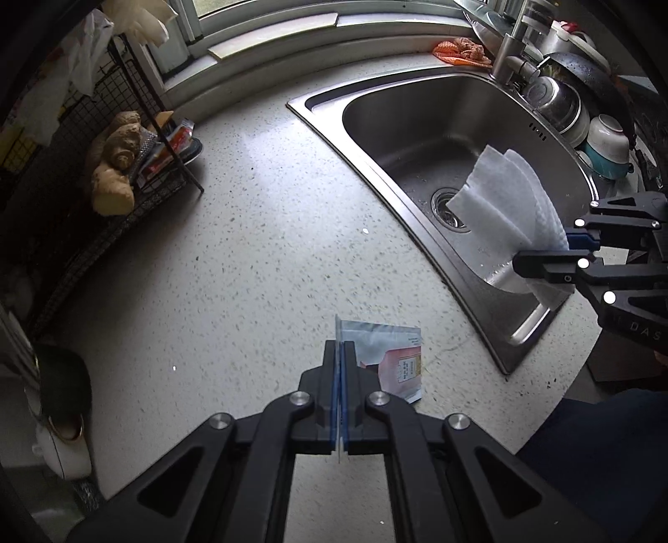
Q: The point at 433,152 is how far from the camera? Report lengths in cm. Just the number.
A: 46.0
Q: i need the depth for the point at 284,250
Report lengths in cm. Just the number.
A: 20.0
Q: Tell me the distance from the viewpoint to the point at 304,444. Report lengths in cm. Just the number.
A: 6.6
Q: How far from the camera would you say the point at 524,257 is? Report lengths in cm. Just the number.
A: 12.6
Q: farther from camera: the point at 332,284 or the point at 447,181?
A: point at 447,181
